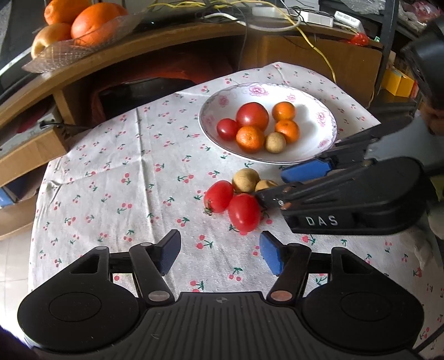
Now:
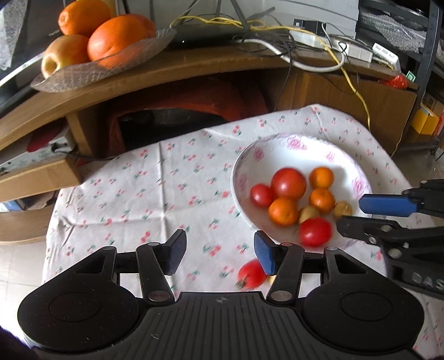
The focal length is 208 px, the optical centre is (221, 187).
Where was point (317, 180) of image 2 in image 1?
[280, 113]
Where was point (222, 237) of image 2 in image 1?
[194, 167]
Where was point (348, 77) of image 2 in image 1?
[305, 35]
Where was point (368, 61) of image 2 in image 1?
[329, 26]
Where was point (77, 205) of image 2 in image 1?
[64, 168]
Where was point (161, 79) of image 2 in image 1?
[134, 49]
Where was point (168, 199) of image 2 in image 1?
[145, 146]
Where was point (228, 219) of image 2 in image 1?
[199, 153]
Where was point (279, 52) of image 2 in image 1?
[236, 18]
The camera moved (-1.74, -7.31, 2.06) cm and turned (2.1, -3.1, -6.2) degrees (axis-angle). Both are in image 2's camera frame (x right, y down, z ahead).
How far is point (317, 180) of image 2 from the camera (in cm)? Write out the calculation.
Match in image 1: (280, 113)
Lens distortion: too large to triangulate
Depth ~ 23.7 cm
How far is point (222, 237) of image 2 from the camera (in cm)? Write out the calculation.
Match in image 1: (194, 167)
Lens distortion: small
Corrected for the turn = (194, 167) rotated by (-2.1, 3.1, 6.2) degrees = (207, 173)
Shift in y = 173 - 237 = -64 px
Pixels from centre = 173 - 187 = -14 px
Depth = (focal length * move down - pixels from centre * move ahead) / shift = (208 * (-7.31) - (-14) * 2.06) / (-64) = (-1520.48 - (-28.84)) / (-64) = -1491.64 / (-64) = 23.3 cm
